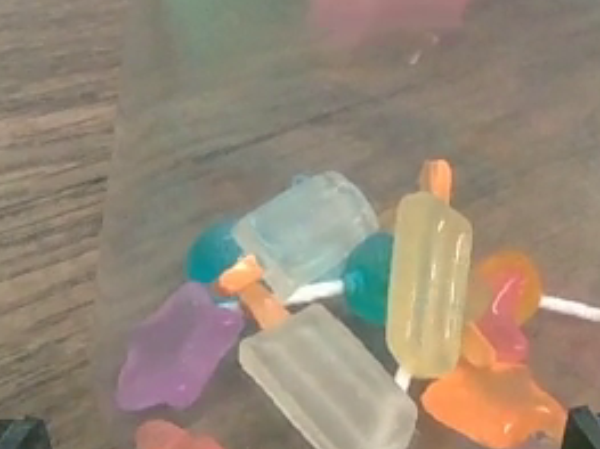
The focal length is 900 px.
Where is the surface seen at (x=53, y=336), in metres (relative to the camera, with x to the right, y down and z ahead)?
(-0.040, 0.018, 0.146)

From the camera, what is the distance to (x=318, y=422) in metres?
0.129

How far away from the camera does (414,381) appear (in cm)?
13.7

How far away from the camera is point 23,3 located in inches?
8.76

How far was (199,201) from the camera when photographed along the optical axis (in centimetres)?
17.3

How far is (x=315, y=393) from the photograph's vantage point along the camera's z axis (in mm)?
132

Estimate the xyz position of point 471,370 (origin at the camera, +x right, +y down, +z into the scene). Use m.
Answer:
(0.026, 0.022, 0.141)

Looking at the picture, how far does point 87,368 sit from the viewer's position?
0.467 feet

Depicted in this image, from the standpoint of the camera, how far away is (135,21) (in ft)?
0.703

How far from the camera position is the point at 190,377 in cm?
13.6

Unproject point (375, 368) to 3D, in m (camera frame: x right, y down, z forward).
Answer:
(0.011, 0.021, 0.135)

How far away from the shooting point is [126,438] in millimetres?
131

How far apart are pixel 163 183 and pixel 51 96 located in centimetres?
4.0
